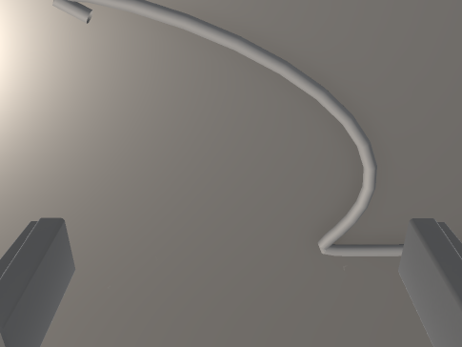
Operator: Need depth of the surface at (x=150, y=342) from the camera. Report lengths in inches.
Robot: 11.7 inches.
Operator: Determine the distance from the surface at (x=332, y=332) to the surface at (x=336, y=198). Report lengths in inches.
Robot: 4.1 inches.
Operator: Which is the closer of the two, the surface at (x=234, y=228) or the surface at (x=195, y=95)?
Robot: The surface at (x=195, y=95).
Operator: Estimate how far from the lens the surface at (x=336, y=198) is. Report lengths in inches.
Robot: 9.1 inches.
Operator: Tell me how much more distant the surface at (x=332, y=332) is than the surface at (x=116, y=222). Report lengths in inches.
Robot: 1.5 inches.
